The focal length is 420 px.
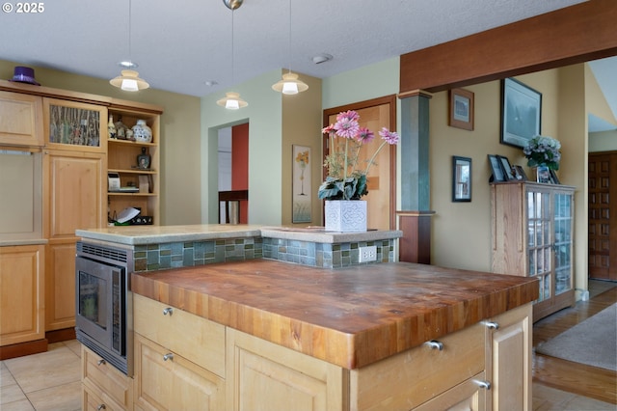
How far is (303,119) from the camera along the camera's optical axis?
4.17 meters

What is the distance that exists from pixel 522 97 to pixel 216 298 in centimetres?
473

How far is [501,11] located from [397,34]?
0.72 m

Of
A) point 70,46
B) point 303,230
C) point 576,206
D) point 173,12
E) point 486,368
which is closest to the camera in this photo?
point 486,368

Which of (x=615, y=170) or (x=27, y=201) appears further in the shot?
(x=615, y=170)

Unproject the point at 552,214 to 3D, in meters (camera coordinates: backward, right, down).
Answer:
(-4.76, 2.76, 0.10)

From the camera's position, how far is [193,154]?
5016 millimetres

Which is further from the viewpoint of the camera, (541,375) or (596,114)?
(596,114)

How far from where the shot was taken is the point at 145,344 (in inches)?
68.1

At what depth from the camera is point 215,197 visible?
16.7 ft

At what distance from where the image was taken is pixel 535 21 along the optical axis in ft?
9.34

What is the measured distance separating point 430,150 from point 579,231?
120 inches

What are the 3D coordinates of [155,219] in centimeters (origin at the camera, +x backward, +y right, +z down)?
(-458, -166, 15)

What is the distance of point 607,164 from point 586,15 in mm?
5542

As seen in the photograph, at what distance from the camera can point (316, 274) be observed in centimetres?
177

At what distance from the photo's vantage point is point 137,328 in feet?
5.84

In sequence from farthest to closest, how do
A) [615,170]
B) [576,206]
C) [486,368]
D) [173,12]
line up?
[615,170] → [576,206] → [173,12] → [486,368]

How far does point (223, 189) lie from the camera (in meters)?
9.55

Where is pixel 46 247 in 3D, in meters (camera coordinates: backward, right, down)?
(-3.70, -2.30, 0.37)

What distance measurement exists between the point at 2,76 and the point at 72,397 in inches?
111

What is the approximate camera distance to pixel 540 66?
2891 mm

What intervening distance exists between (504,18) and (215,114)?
3.12 m

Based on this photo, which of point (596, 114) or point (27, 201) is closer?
point (27, 201)
